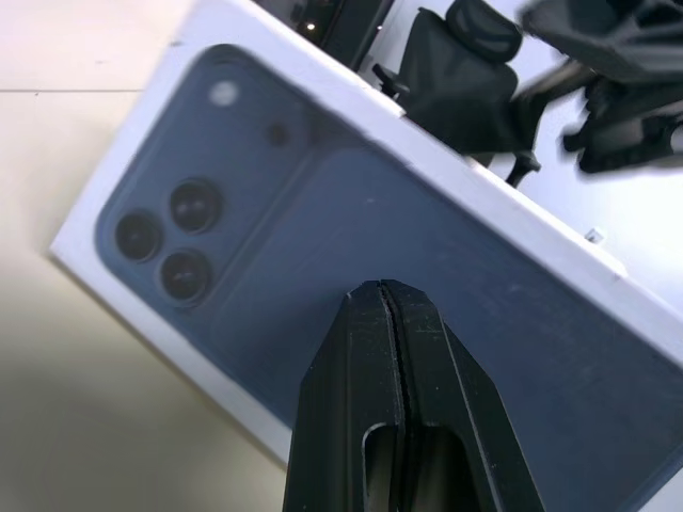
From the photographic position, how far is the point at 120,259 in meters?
0.135

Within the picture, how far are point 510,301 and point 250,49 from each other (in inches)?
3.81

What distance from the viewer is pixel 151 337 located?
0.134 m

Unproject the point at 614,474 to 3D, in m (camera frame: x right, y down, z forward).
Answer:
(0.068, 0.054, 0.103)

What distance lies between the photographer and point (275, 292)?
118 millimetres

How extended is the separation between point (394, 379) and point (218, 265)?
7.8 centimetres

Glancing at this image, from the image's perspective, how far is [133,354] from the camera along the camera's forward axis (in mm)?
129

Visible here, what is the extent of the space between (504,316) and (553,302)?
0.012 meters

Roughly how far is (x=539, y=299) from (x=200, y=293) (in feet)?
0.309

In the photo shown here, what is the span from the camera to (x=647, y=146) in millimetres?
138

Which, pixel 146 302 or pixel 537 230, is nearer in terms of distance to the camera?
pixel 537 230

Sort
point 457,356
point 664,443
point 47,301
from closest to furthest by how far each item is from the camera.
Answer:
point 457,356 → point 664,443 → point 47,301

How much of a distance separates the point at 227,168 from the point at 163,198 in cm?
2.4

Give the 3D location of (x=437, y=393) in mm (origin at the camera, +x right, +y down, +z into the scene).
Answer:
(14, 20, 61)

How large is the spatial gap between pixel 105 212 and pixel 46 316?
0.036 metres

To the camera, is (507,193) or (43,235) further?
(43,235)

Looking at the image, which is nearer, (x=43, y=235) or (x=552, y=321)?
(x=552, y=321)

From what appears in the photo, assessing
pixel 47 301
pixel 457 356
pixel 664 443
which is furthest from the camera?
pixel 47 301

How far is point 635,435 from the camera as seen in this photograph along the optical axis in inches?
3.97

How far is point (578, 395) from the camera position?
0.333 ft

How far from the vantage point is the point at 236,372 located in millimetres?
124

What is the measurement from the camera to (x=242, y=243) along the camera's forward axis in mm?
122

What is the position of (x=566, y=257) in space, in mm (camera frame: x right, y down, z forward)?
(54, 0, 101)
